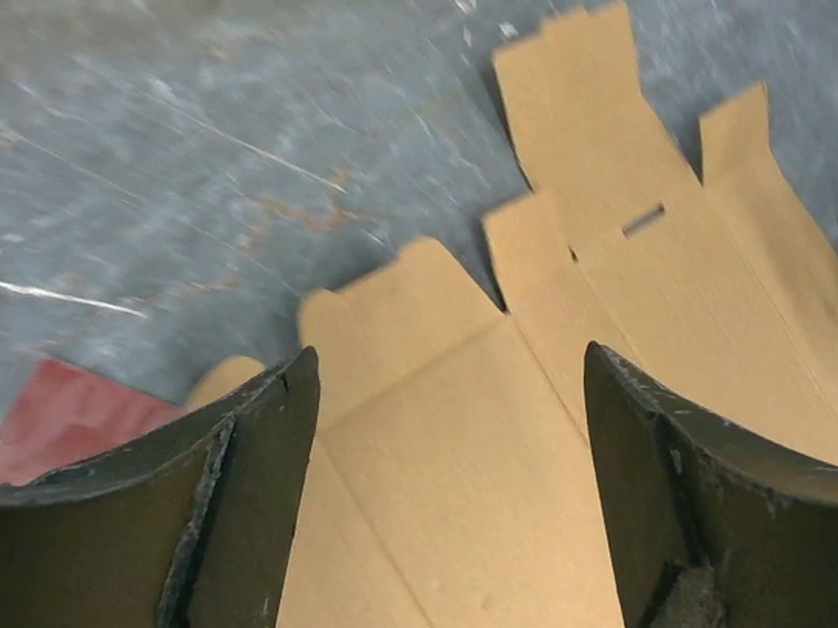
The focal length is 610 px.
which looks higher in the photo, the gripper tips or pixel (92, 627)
In the photo, the gripper tips appear higher than pixel (92, 627).
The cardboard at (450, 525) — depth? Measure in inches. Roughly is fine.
Somewhere near 9 inches.
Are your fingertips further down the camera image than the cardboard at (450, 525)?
No.
